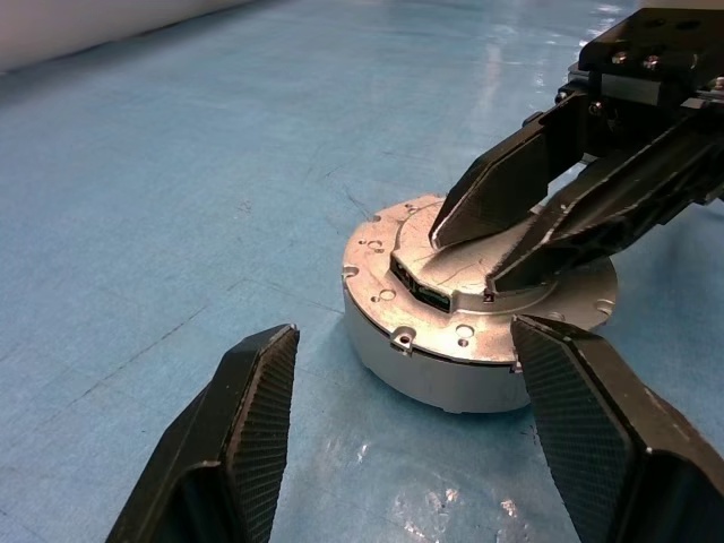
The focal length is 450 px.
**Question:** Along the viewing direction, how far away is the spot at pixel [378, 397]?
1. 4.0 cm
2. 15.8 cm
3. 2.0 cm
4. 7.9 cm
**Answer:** 2

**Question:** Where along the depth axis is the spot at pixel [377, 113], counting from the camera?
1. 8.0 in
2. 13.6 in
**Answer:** 2

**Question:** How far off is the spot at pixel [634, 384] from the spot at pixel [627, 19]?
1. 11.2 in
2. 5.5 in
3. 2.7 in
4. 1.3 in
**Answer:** 2

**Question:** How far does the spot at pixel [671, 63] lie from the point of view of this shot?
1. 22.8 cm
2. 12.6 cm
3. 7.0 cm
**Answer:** 2

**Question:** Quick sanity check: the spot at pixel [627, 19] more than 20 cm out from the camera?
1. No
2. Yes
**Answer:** 1

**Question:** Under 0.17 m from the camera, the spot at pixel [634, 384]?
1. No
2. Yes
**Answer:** 2

